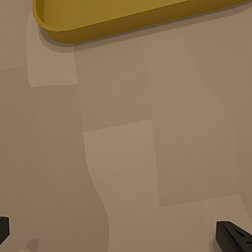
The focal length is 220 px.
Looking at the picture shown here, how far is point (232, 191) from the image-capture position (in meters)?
0.104

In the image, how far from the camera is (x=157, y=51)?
5.48 inches

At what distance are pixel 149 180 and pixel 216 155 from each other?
0.038 m

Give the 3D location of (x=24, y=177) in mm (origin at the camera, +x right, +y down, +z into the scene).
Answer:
(-63, 32, 135)

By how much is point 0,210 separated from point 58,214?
0.038 meters

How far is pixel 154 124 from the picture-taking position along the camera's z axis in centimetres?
12.5

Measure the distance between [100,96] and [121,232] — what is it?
0.263 ft

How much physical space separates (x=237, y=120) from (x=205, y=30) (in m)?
0.062

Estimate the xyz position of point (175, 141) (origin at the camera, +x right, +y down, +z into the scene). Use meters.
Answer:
(0.028, 0.009, 0.119)

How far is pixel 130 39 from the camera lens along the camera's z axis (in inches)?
5.79

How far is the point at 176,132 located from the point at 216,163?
2.7 cm

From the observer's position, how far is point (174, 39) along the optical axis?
13.9 centimetres

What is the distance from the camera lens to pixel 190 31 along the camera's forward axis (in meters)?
0.138

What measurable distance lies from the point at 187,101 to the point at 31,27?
5.41 inches

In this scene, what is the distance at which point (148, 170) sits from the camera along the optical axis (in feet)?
0.385

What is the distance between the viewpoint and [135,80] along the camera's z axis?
0.137 meters

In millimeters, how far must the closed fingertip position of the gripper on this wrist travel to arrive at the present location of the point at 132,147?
45

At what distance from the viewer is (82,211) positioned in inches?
4.71

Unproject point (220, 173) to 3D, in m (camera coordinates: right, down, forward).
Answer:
(0.048, 0.024, 0.108)
